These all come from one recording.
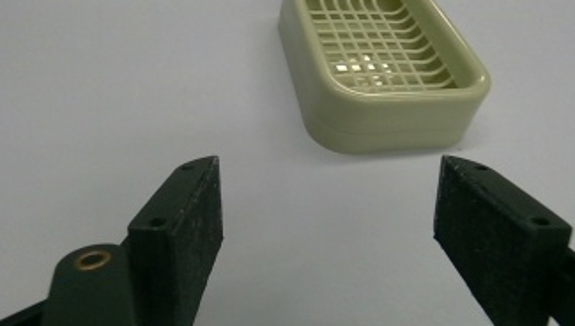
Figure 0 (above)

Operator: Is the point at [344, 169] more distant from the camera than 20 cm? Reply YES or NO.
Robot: NO.
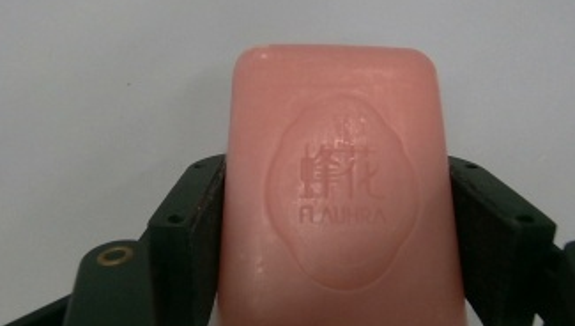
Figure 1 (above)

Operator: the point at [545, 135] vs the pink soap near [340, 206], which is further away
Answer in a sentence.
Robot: Of the point at [545, 135] and the pink soap near [340, 206], the one with the larger depth is the point at [545, 135].
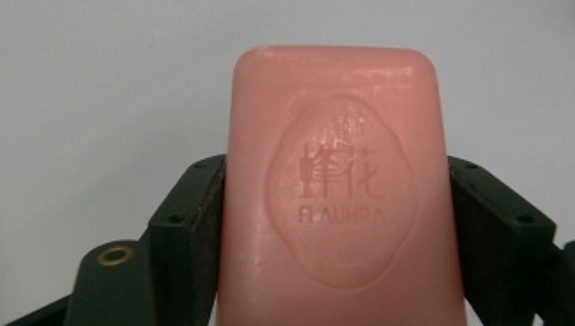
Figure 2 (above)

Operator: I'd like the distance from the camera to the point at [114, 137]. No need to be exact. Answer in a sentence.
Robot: The picture puts the point at [114, 137] at a depth of 19 cm.
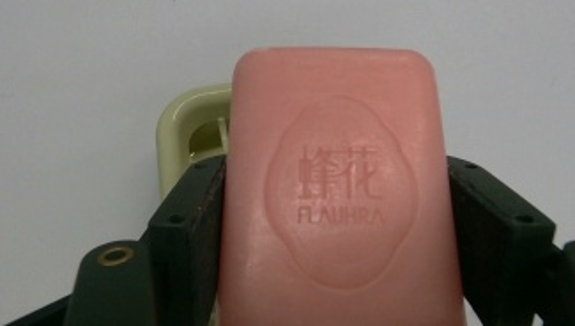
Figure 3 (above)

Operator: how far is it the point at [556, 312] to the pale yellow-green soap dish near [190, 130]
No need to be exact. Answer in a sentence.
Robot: Measured point to point, the point at [556, 312] and the pale yellow-green soap dish near [190, 130] are 13 cm apart.
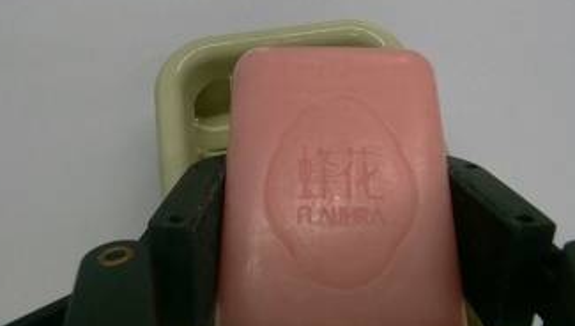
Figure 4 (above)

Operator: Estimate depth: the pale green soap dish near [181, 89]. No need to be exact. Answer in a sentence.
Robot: The estimated depth of the pale green soap dish near [181, 89] from the camera is 12 cm.
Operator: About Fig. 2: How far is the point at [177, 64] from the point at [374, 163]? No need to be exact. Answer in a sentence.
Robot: Measured in 3D, the distance from the point at [177, 64] to the point at [374, 163] is 16 cm.
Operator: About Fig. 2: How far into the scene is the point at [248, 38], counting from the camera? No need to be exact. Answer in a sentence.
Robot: Looking through the camera, the point at [248, 38] is about 22 cm away.
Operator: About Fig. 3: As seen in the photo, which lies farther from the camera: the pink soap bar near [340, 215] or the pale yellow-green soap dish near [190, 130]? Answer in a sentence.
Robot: Of the pink soap bar near [340, 215] and the pale yellow-green soap dish near [190, 130], the more distant from the viewpoint is the pale yellow-green soap dish.
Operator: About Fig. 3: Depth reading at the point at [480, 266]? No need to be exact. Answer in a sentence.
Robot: The range from the camera to the point at [480, 266] is 8 cm.
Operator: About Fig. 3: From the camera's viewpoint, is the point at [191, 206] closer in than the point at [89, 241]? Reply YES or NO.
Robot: YES.
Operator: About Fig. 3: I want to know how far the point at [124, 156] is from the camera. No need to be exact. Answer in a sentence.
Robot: Relative to the camera, the point at [124, 156] sits at a depth of 17 cm.
